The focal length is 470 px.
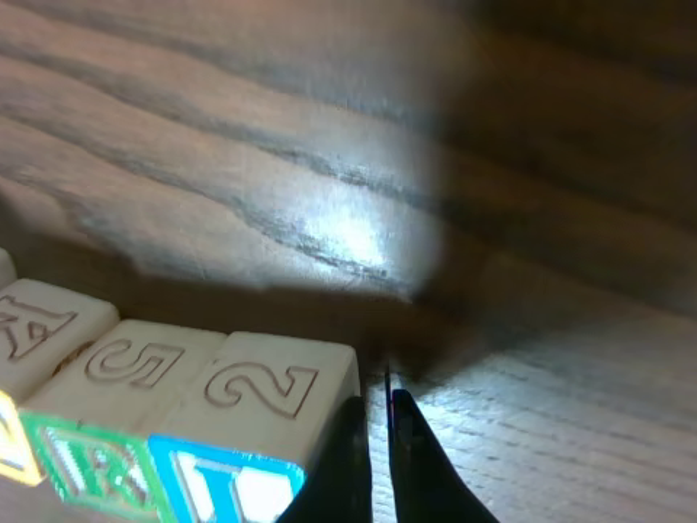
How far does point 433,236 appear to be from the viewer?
0.082 metres

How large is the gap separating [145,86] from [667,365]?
0.104 m

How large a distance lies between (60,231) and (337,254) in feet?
0.220

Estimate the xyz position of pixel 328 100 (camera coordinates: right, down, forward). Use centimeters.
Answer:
(-0.3, -2.6, 7.6)

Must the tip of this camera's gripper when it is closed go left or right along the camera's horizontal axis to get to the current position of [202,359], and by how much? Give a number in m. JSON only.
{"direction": "left", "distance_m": 0.033}

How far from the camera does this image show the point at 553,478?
9.9 centimetres

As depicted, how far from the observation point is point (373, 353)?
98mm

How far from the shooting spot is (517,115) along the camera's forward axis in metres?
0.069

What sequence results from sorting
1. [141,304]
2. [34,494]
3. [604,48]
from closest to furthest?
[604,48]
[141,304]
[34,494]

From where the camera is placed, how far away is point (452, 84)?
0.227 ft

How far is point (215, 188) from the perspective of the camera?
9.0 cm

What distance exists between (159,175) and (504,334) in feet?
0.239

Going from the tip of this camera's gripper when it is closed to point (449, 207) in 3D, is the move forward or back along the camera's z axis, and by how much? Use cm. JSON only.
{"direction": "back", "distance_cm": 1.7}

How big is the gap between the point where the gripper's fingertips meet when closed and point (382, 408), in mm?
11

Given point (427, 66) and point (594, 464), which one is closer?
point (427, 66)

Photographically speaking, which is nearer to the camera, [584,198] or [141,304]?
[584,198]

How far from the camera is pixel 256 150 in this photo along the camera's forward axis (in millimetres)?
84

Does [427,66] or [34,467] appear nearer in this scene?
[427,66]

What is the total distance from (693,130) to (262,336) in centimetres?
8.4

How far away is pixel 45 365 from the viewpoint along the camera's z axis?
0.096 m

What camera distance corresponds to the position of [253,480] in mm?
79

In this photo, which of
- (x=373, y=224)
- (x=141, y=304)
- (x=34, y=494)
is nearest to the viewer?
(x=373, y=224)

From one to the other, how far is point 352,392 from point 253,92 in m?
0.060

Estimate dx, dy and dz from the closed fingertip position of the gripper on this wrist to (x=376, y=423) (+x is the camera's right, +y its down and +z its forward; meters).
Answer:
(0.004, 0.002, 0.012)

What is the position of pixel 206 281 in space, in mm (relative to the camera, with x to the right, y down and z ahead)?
(-30, 4, 102)

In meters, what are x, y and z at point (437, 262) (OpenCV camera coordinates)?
(0.016, 0.000, 0.084)
